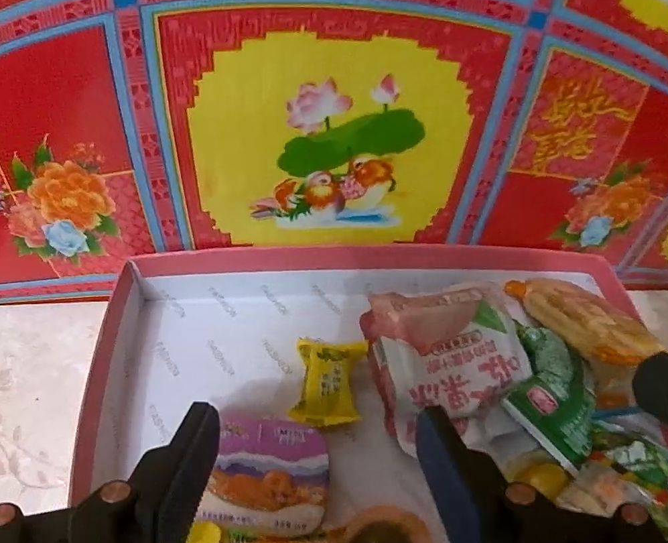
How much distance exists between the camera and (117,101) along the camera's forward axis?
13.4 cm

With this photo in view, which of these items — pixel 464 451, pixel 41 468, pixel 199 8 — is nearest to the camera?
pixel 464 451

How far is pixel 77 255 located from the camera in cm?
19.1

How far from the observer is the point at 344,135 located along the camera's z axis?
16.1 cm

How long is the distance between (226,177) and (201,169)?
0.012m

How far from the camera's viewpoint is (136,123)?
0.468 ft

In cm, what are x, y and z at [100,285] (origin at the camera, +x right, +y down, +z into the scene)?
(-13.4, 0.6, 20.9)

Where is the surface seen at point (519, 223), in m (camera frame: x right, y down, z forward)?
(0.101, -0.027, 0.207)

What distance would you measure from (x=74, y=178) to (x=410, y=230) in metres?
0.165

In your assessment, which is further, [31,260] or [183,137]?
[31,260]

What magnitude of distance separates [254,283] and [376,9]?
14.8cm

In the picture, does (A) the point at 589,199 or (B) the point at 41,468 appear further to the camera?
(A) the point at 589,199

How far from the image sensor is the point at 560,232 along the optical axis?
21.4cm

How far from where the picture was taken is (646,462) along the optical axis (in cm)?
10.3

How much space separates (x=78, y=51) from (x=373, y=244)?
0.164 meters

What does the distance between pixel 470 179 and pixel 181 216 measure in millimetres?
137

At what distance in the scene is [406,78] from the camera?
0.142 metres

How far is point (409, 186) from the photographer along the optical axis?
7.27 inches

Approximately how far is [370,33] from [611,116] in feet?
0.401

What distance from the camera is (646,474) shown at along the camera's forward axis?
0.100 metres

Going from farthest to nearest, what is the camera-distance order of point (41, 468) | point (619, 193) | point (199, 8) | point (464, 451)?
point (619, 193) → point (41, 468) → point (199, 8) → point (464, 451)

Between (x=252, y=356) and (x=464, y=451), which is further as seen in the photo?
(x=252, y=356)

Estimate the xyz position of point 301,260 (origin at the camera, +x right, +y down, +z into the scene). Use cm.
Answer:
(-1.7, -0.6, 21.1)
